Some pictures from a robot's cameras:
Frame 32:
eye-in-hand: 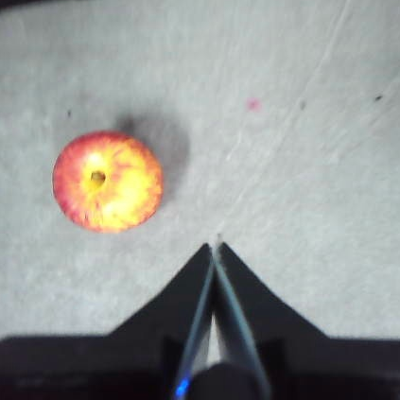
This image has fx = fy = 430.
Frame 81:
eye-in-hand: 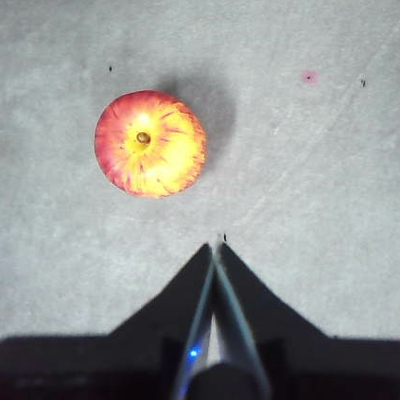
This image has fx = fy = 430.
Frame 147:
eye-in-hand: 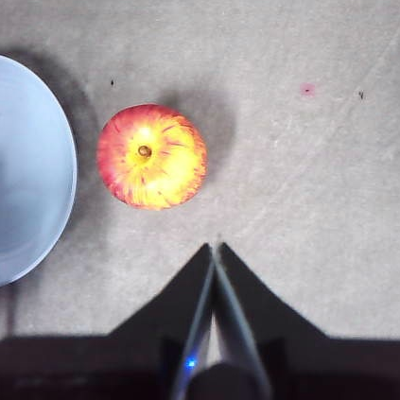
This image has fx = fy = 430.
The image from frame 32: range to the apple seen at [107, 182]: 29 centimeters
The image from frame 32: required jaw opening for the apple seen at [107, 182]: 8 centimeters
